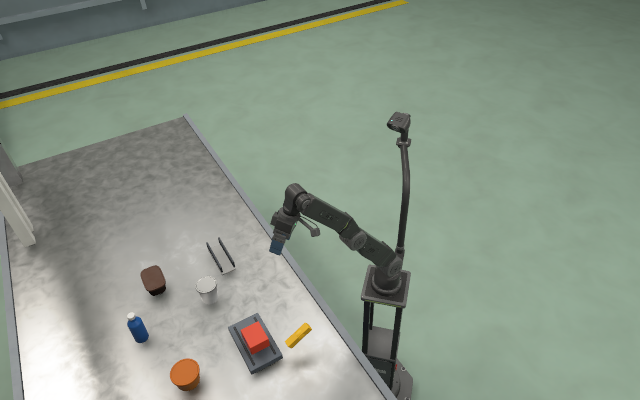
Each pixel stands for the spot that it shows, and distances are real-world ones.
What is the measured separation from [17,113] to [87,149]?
2899 mm

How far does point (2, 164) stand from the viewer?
8.321ft

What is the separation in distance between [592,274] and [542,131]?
1.743 metres

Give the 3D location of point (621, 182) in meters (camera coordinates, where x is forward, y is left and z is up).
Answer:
(3.843, -2.460, 0.143)

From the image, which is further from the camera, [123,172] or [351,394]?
[123,172]

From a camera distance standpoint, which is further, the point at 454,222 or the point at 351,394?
the point at 454,222

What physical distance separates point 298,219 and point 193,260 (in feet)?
2.917

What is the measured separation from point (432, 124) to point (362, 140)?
73.8 cm

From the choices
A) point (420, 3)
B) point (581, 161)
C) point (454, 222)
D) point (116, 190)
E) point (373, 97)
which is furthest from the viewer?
point (420, 3)

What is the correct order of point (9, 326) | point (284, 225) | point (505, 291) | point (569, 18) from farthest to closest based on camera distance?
point (569, 18)
point (505, 291)
point (9, 326)
point (284, 225)

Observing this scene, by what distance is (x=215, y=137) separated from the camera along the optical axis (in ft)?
14.955

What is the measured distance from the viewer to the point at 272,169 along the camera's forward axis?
163.09 inches

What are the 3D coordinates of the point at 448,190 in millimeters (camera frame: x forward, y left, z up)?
(3845, -1049, 78)

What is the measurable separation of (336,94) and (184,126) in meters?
2.419

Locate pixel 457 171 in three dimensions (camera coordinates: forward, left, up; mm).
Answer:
(4028, -1176, 244)

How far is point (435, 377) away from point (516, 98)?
11.030 ft

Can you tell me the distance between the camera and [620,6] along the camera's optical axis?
6731 mm

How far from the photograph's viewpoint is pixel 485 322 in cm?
289.9

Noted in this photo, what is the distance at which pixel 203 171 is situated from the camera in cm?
266.9

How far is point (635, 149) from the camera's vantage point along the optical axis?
4171 mm

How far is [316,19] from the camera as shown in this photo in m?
6.776

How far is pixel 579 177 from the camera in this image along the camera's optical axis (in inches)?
153.92

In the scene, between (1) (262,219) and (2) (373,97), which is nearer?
(1) (262,219)
